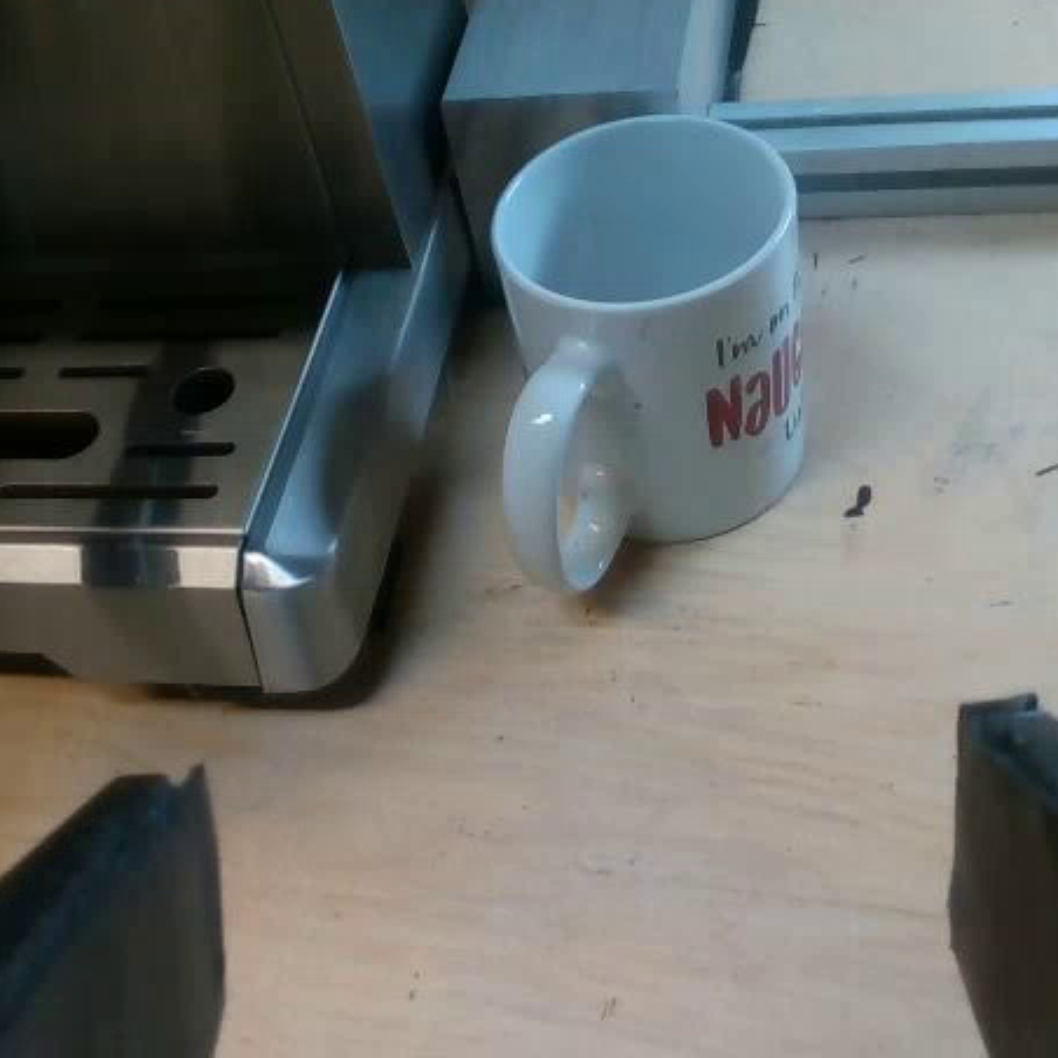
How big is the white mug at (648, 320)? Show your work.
True size ≈ 12.1 cm
Edges: (638, 118), (660, 541)
Apparent size = sqrt((660 - 638)^2 + (541 - 118)^2) = 424 px
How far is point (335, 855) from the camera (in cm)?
37.9
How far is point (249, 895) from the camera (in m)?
0.376
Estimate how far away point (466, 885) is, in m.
0.367
